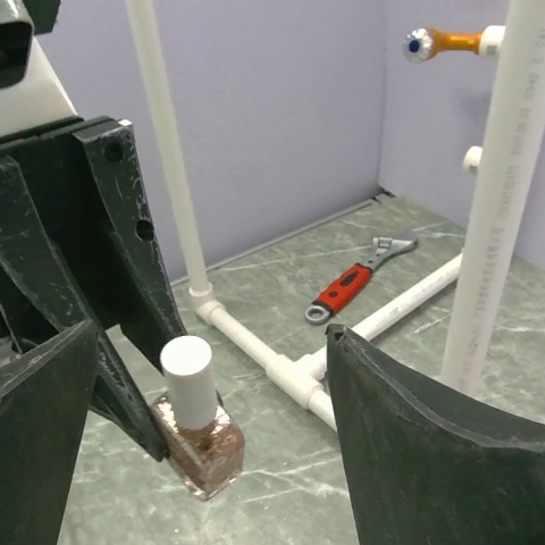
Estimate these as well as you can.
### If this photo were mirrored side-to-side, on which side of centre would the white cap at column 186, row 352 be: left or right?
Right

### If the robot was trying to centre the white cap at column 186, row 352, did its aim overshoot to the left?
No

